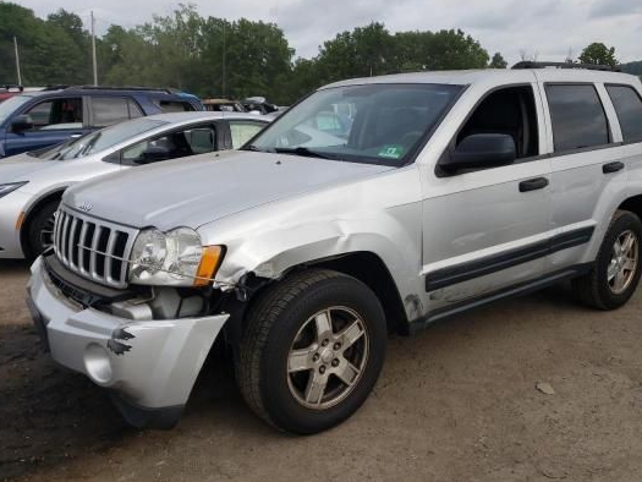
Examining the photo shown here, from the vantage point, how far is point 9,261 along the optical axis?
6.54 m

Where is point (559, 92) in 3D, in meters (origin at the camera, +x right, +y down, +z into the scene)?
(1.58, -0.98, 4.28)

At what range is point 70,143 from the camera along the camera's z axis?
22.6ft

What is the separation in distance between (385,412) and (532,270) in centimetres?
141

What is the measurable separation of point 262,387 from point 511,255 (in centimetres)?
181

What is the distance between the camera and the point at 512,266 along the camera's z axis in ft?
12.8

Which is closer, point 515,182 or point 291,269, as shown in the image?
point 291,269

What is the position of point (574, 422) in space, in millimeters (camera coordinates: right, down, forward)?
(1291, 926, 3240)

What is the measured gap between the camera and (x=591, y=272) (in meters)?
4.66

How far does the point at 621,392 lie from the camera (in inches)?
141

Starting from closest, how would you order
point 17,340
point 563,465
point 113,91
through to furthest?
point 563,465 → point 17,340 → point 113,91

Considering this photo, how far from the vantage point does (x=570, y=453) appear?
296 cm

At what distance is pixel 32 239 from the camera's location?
5880 mm

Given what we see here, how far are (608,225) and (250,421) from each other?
2913 millimetres

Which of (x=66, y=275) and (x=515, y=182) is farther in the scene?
(x=515, y=182)

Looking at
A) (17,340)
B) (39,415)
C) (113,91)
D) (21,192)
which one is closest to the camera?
(39,415)

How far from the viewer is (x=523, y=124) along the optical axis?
409cm

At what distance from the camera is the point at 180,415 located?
2.82 meters

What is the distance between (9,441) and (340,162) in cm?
218

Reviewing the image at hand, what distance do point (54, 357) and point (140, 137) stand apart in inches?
150

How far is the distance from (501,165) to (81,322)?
2.42 metres

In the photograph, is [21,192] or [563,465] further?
[21,192]

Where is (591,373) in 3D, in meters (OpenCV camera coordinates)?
(1.62, 0.80, 3.83)
